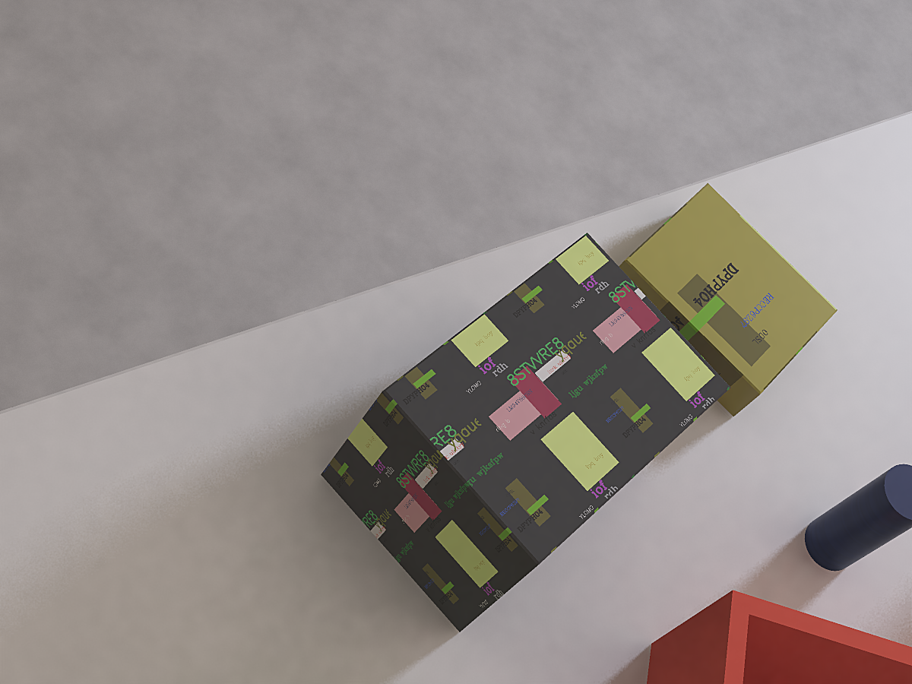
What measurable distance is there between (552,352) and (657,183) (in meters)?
1.208

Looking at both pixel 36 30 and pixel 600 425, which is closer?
pixel 600 425

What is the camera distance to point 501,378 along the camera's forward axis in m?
0.671

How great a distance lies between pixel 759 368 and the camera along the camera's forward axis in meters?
0.796

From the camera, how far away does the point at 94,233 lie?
1.597 m

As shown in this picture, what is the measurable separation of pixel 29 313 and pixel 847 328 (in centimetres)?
89.6

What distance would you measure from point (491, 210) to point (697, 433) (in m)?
0.989

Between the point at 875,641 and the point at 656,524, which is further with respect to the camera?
the point at 656,524

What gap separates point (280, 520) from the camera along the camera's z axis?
0.708 meters

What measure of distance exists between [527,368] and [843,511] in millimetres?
185

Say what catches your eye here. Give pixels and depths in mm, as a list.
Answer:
- box [728,294]: 809 mm

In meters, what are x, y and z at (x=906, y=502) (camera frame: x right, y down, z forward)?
(0.197, 0.070, 0.739)

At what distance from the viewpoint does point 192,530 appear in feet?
2.272

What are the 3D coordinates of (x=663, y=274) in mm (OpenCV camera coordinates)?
(99, -32, 801)

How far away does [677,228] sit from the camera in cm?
81.6

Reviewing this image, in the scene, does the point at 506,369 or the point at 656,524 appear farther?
the point at 656,524

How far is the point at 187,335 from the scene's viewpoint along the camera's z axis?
5.194ft

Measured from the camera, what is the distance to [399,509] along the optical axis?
69.2 centimetres
